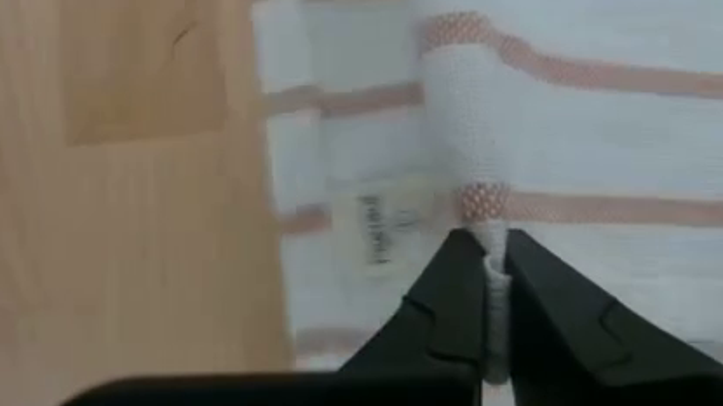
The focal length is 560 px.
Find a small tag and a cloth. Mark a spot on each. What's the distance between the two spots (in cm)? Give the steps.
Small tag: at (391, 215), depth ~ 16.0 cm
Cloth: at (641, 33), depth ~ 16.3 cm
Offset across the image ~ 8.9 cm
Depth offset = 16.3 - 16.0 = 0.3 cm
Total distance = sqrt(offset across the image**2 + depth offset**2) = sqrt(8.9**2 + 0.3**2) = 8.9 cm
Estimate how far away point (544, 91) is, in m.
0.158
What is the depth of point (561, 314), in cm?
7.1
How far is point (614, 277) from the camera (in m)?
0.157
